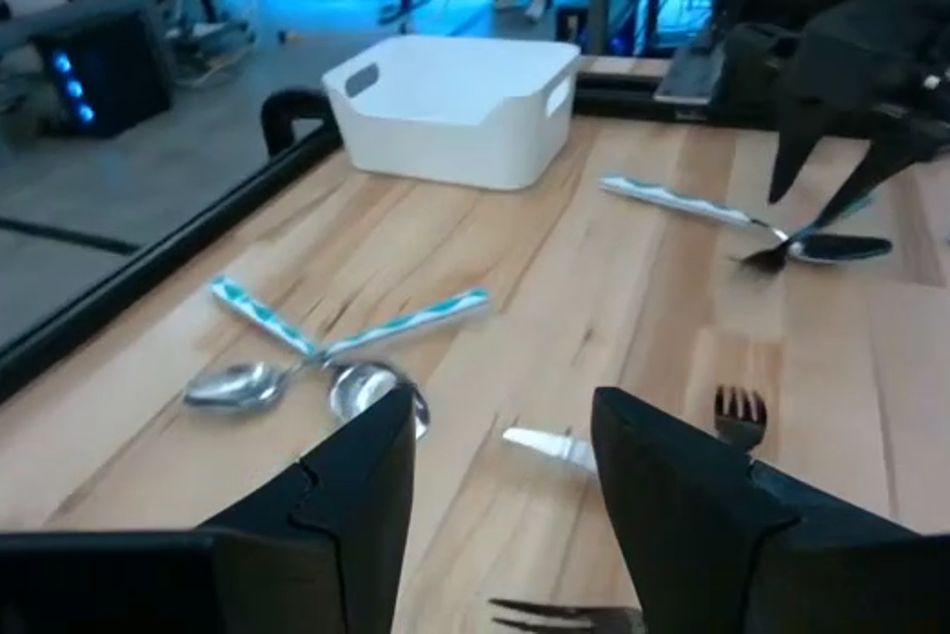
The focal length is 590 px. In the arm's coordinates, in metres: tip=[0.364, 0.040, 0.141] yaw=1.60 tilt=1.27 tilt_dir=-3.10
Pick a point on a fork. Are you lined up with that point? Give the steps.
Fork: pixel (742, 409)
Where the gripper would land if it went straight down: below the image
Gap right in the image ≈ 0.121 m
Gap up in the image ≈ 0.119 m
Image right, in the arm's axes = (cos(yaw), sin(yaw)) = (cos(1.60), sin(1.60)) = (-0.029, 1.000)
Image up, in the arm's axes = (-sin(yaw), cos(yaw)) = (-1.000, -0.029)
Move = gap right × image right + gap up × image up = 0.121 × (-0.029, 1.000) + 0.119 × (-1.000, -0.029) = (-0.123, 0.118) m
Target = tip + move = (0.364, 0.040) + (-0.123, 0.118) = (0.241, 0.158) m
Distance to move = √((-0.123)² + 0.118²) = 0.170 m
Lined up (within 0.02 m)? 0.170 ≥ 0.02, so no
